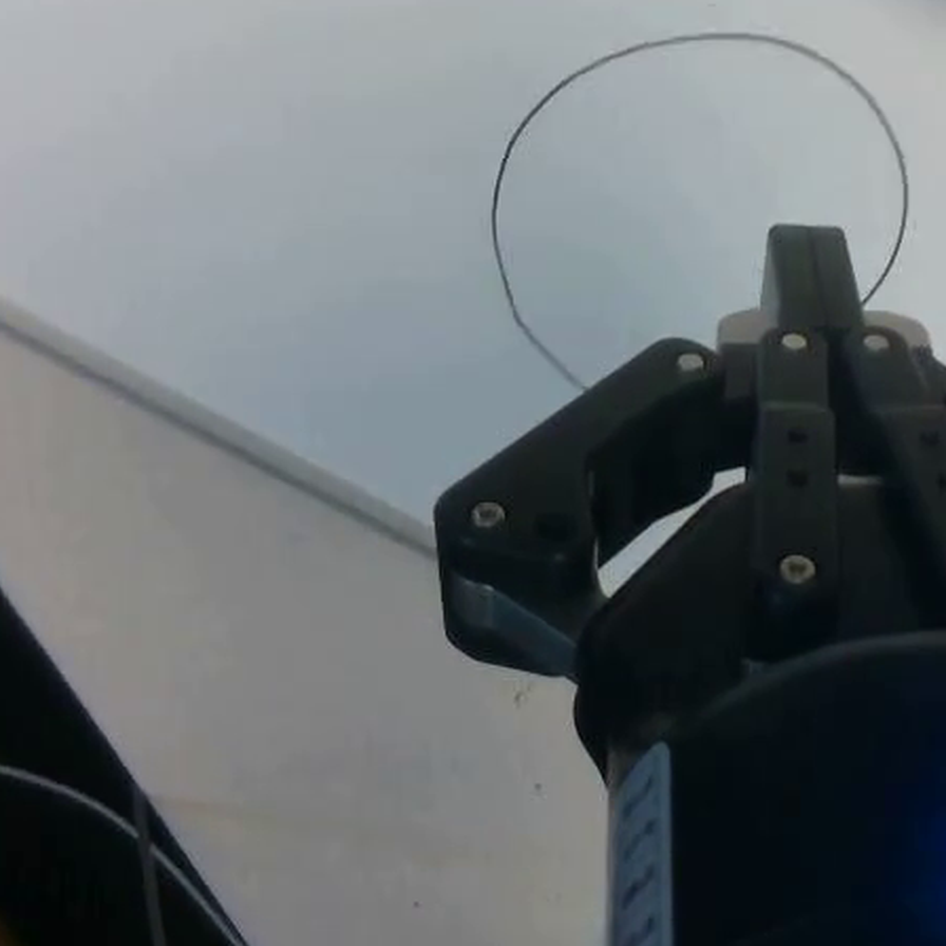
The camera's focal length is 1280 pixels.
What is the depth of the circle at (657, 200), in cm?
44.0
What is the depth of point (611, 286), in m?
0.46
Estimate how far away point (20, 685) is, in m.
0.67
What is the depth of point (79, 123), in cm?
43.5
